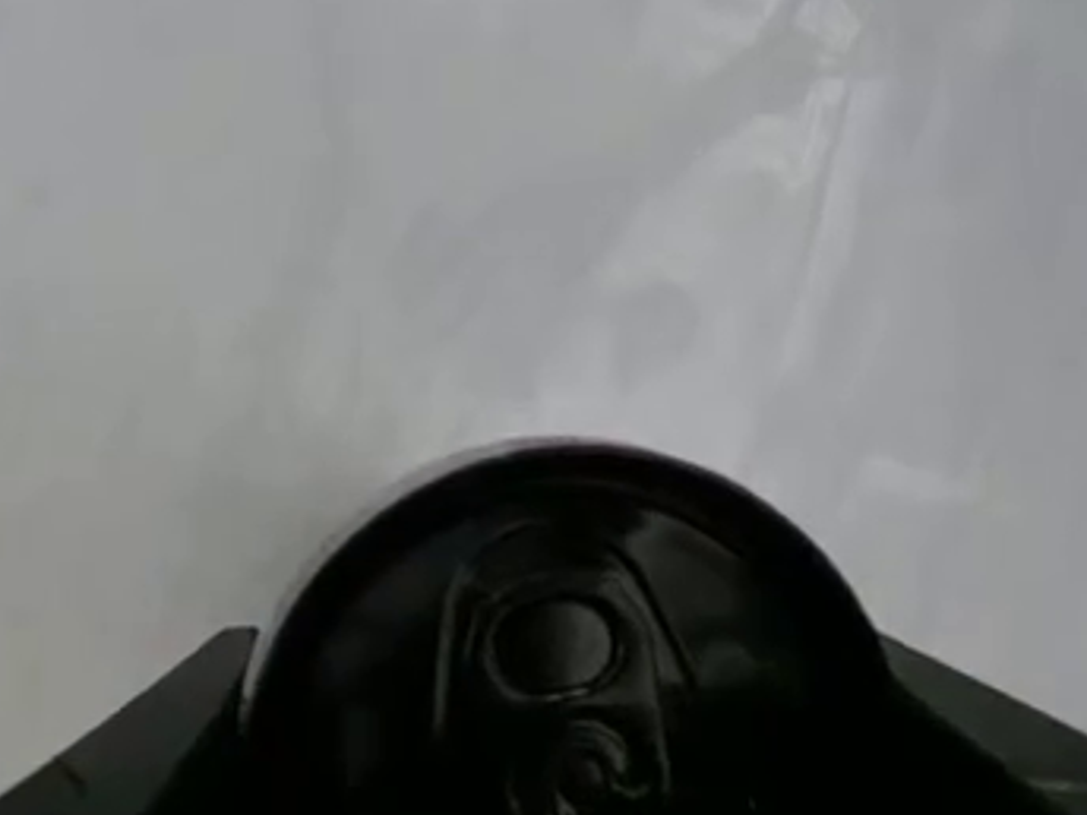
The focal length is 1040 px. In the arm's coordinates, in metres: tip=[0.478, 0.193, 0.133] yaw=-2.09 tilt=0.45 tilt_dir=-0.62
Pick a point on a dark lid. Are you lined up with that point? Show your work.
Dark lid: pixel (570, 680)
Spot straight below the gripper: (540, 698)
Offset right in the picture ≈ -0.001 m
Offset up in the picture ≈ 0.003 m
Picture right, in the arm's axes = (cos(yaw), sin(yaw)) = (cos(-2.09), sin(-2.09)) = (-0.496, -0.868)
Picture up, in the arm's axes = (-sin(yaw), cos(yaw)) = (0.868, -0.496)
Move = offset right * picture right + offset up * picture up = -0.001 * (-0.496, -0.868) + 0.003 * (0.868, -0.496) = (0.003, -0.001) m
New position = tip + move = (0.478, 0.193) + (0.003, -0.001) = (0.481, 0.192) m
Length of the move = sqrt(0.003^2 + (-0.001)^2) = 0.003 m
Lined up (within 0.02 m)? 0.003 < 0.02, so yes
